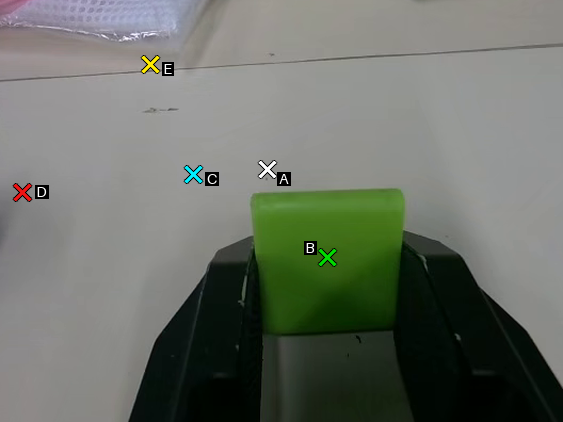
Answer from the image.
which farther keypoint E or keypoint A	keypoint E
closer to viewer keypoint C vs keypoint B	keypoint B
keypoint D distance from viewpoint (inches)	5.0
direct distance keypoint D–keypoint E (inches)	3.1
